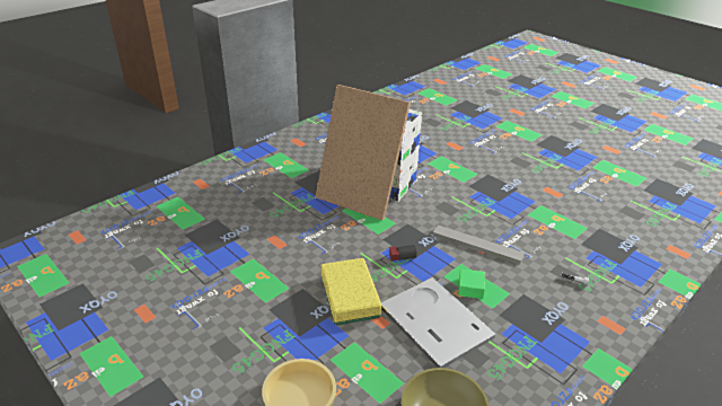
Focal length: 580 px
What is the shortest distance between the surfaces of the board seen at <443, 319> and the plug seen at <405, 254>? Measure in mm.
49
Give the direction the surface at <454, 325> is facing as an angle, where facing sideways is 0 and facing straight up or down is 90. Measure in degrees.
90
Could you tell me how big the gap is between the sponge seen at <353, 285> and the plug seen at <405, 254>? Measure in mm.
46
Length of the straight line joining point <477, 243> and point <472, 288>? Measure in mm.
116
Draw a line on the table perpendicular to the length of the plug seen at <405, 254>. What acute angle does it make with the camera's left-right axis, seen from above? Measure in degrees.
77
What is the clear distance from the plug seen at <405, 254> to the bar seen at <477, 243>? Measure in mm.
54
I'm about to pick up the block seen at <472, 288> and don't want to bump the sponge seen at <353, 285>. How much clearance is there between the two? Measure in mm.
119
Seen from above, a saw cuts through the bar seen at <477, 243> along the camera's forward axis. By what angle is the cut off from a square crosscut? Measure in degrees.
28
